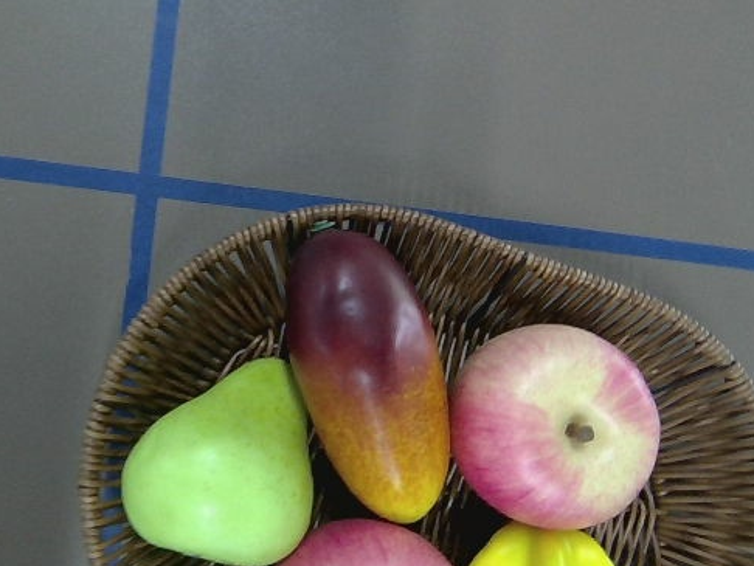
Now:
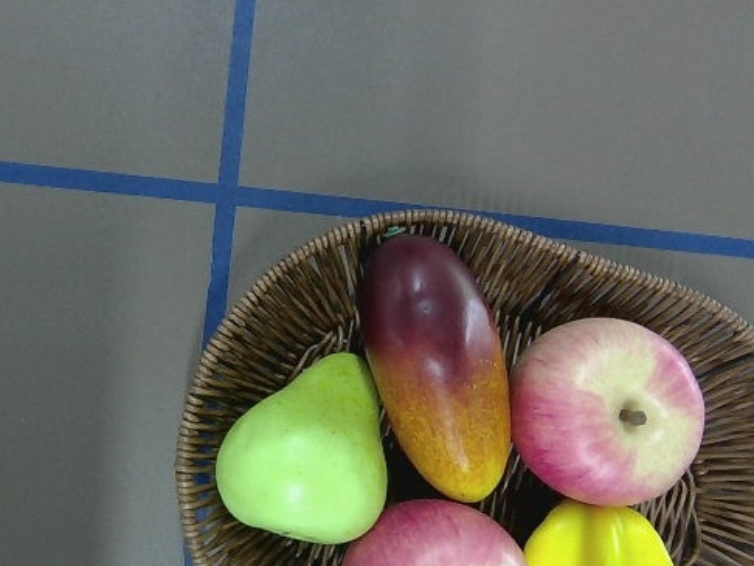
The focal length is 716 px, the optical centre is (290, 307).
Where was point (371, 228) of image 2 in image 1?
[298, 223]
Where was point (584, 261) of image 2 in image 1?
[532, 263]
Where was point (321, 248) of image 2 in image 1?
[243, 244]
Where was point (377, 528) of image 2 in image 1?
[300, 550]
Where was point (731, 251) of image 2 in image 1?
[695, 255]
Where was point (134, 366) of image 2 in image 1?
[44, 371]
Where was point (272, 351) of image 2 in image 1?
[192, 355]
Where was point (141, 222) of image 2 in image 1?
[55, 213]
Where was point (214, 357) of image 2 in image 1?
[123, 360]
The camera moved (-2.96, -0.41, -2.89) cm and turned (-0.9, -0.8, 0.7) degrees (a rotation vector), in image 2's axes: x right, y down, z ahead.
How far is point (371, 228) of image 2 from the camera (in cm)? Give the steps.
Same point in image 1: (298, 223)
Lens distortion: small
Without the rotation = (298, 223) rotated by (0.9, 0.8, -0.7) degrees = (307, 211)
Disparity in x = 307 - 371 = -64 px
Pixels from centre = 307 - 290 = 17 px
Depth = (focal length · move right - pixels from centre · move ahead) / disparity = (716 · (-2.96) - 17 · (-2.89)) / (-64) = (-2119.36 - (-49.13)) / (-64) = -2070.23 / (-64) = 32.3 cm
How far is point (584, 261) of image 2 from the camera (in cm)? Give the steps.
Same point in image 1: (532, 263)
Lens distortion: small
Without the rotation = (532, 263) rotated by (0.9, 0.8, -0.7) degrees = (543, 248)
Disparity in x = 543 - 584 = -41 px
Pixels from centre = 543 - 290 = 253 px
Depth = (focal length · move right - pixels from centre · move ahead) / disparity = (716 · (-2.96) - 253 · (-2.89)) / (-41) = (-2119.36 - (-731.17)) / (-41) = -1388.19 / (-41) = 33.9 cm
